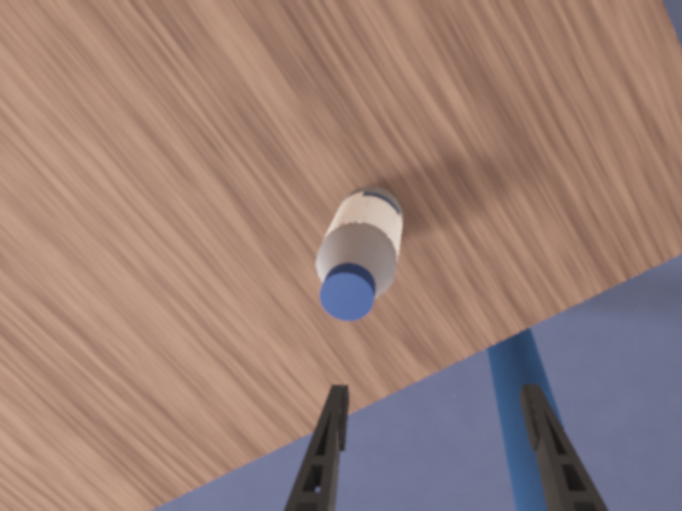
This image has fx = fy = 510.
### Left or right of the claw is the bottle?
left

### Tell me the gap between the fingertips and the spot at pixel <624, 196>.
about 29.4 cm

### How far should you strafe to line up with the spot at pixel <452, 56>?
right: 2.6 cm

### How deep is the bottle relative to the fingertips, in the gripper's pointing direction?
about 14.3 cm

### Please say distance from gripper finger tip until the spot at pixel <212, 415>.
about 40.7 cm

### How far ahead of the fingertips is the spot at pixel <452, 56>, measured along the gripper's pointing direction?
about 26.5 cm

